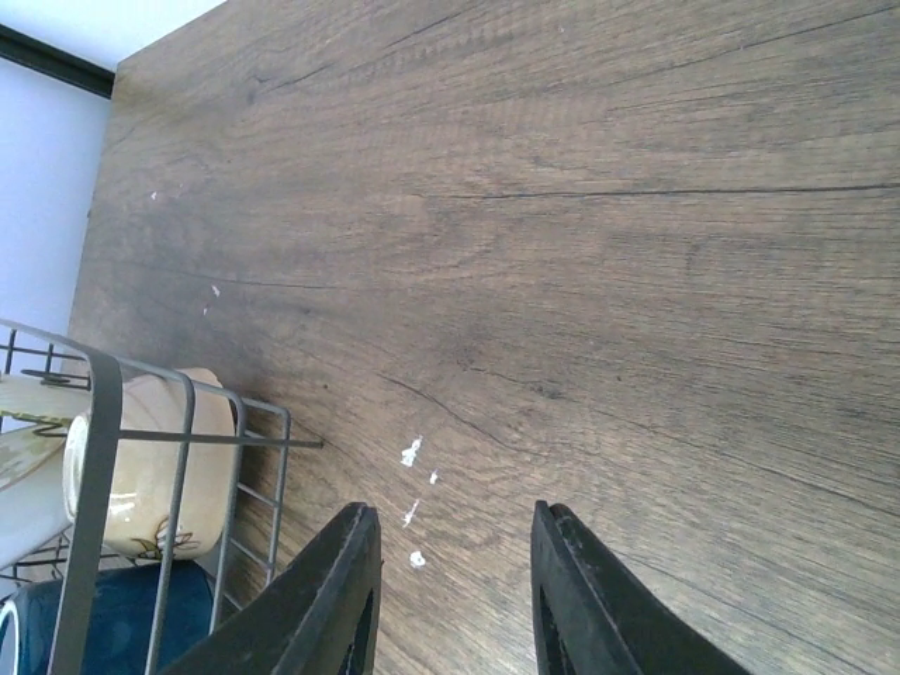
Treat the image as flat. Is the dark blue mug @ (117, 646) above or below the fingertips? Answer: Below
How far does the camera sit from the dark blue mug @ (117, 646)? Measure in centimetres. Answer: Around 27.0 centimeters
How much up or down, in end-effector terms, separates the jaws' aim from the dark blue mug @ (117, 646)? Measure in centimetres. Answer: Down 18.2 centimeters
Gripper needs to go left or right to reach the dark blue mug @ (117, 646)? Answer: Left
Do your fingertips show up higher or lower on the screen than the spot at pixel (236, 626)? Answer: Higher
